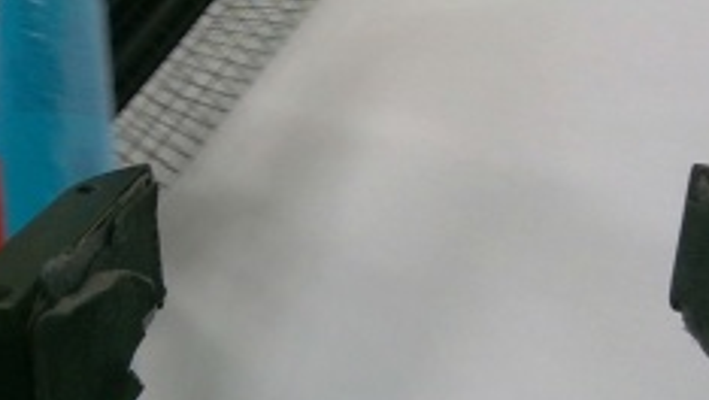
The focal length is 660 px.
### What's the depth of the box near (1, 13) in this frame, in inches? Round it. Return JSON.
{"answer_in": 7}

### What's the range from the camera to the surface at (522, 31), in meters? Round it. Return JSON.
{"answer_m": 0.31}

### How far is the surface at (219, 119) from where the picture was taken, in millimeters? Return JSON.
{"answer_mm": 440}

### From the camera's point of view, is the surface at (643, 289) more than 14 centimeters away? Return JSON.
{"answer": true}

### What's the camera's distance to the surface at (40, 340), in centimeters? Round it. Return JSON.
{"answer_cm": 7}

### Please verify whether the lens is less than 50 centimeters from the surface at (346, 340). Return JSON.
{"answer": true}

